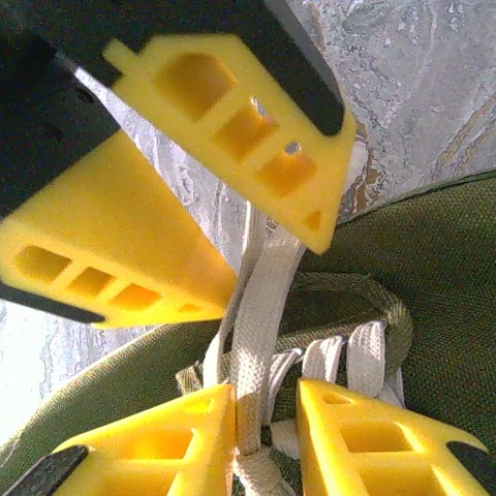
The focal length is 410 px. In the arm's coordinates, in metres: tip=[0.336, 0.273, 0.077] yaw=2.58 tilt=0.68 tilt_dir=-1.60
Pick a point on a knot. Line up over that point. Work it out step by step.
Knot: at (258, 474)
Where the gripper would land: (266, 401)
Gap right in the picture ≈ -0.001 m
Gap up in the picture ≈ -0.015 m
Picture right, in the arm's axes = (cos(yaw), sin(yaw)) = (cos(2.58), sin(2.58)) = (-0.846, 0.533)
Picture up, in the arm's axes = (-sin(yaw), cos(yaw)) = (-0.533, -0.846)
Move = gap right · picture right + gap up · picture up = -0.001 · (-0.846, 0.533) + (-0.015) · (-0.533, -0.846) = (0.009, 0.012) m
Goal = tip + move = (0.336, 0.273) + (0.009, 0.012) = (0.345, 0.285) m
Distance to move = √(0.009² + 0.012²) = 0.015 m
Already lined up (within 0.02 m)? 0.015 < 0.02, so yes
